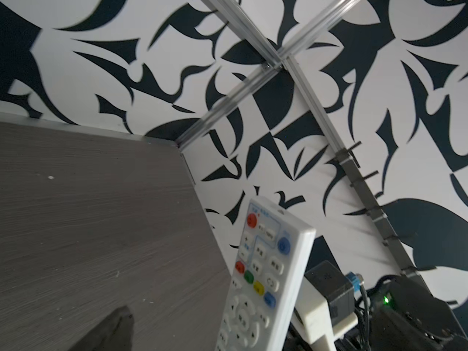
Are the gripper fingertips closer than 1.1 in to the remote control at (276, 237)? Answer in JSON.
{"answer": false}
